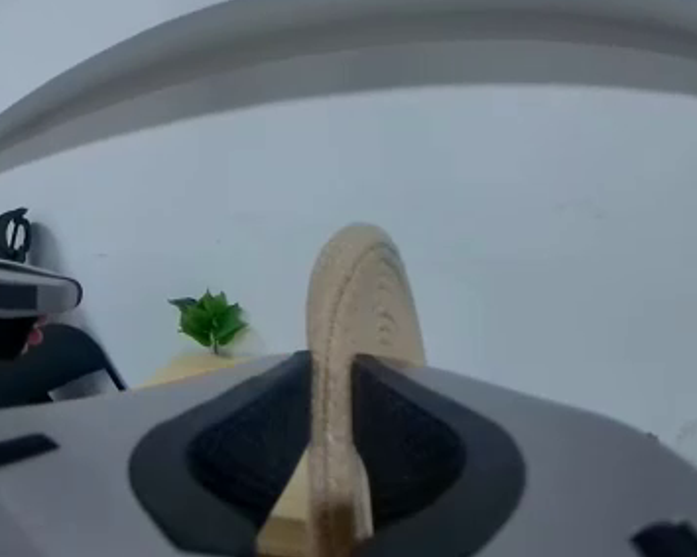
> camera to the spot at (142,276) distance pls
74.6 cm
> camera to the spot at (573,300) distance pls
57.7 cm
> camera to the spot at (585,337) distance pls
59.6 cm
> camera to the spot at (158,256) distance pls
71.8 cm
